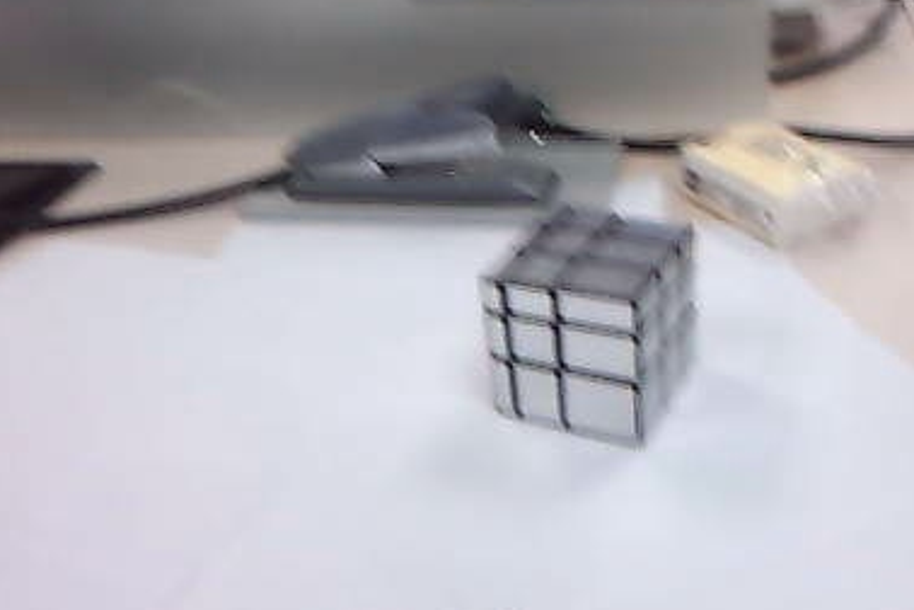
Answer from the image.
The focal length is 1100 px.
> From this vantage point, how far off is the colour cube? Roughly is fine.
~36 centimetres
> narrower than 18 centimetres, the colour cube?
yes
